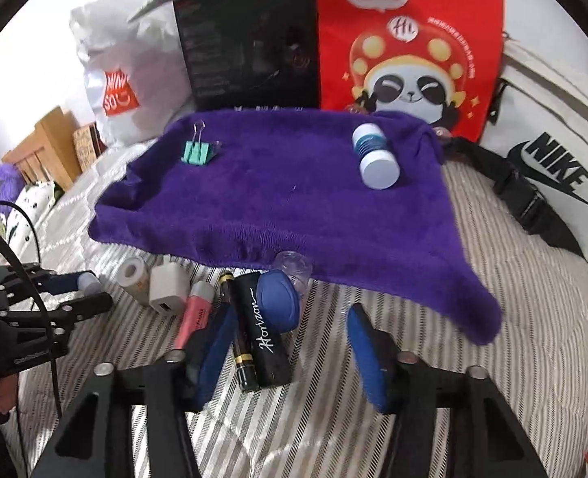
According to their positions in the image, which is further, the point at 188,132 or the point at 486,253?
the point at 188,132

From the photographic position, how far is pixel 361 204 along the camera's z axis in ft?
0.709

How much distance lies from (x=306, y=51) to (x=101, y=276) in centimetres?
35.5

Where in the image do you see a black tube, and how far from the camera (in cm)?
(261, 329), 13.8 cm

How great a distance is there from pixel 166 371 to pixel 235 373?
0.281 ft

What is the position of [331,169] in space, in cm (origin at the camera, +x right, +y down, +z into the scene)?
(3.9, -7.3, 25.1)

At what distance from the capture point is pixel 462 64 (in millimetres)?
189

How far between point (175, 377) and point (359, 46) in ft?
1.095

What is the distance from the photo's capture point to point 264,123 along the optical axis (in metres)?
0.301

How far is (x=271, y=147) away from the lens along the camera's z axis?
0.945 feet

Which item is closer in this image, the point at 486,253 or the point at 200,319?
the point at 200,319

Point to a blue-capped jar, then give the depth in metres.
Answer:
[278, 300], 0.132 metres

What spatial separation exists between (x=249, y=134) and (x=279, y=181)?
11.1 centimetres

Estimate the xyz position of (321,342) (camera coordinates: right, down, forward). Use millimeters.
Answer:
(17, 65, 148)

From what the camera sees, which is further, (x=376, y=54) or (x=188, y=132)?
(x=188, y=132)

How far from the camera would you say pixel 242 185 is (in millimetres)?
245

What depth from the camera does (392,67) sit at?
0.744 ft

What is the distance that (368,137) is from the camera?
0.752 feet

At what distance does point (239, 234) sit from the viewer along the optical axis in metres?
0.161
